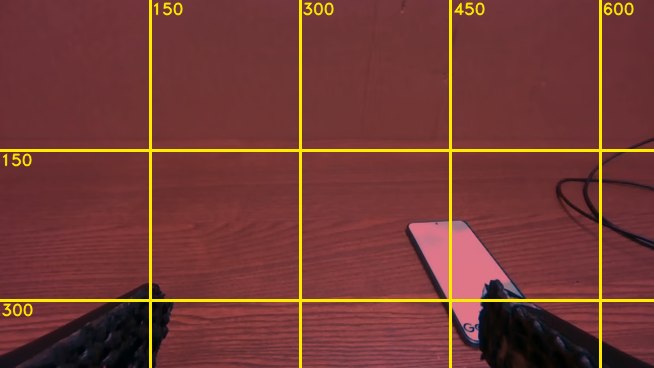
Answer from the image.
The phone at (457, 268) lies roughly 279 millimeters from the fingertips.
